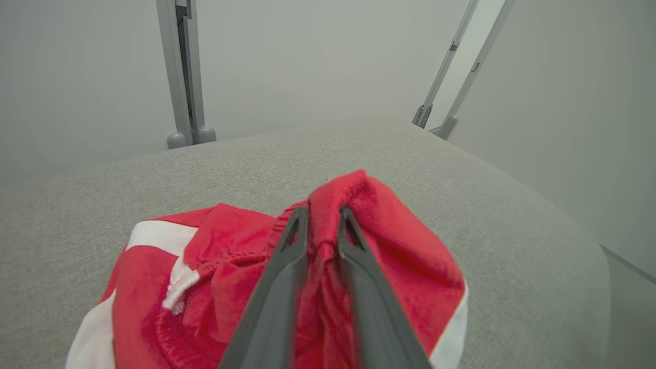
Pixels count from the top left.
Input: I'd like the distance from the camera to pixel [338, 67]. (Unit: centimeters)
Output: 77.6 cm
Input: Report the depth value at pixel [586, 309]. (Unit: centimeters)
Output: 26.5 cm
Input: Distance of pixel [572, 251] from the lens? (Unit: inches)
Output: 13.6 in
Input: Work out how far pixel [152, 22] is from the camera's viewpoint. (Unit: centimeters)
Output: 44.6 cm
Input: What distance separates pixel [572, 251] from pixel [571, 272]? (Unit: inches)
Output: 2.3 in
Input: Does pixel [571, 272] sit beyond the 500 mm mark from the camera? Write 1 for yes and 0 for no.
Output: 0
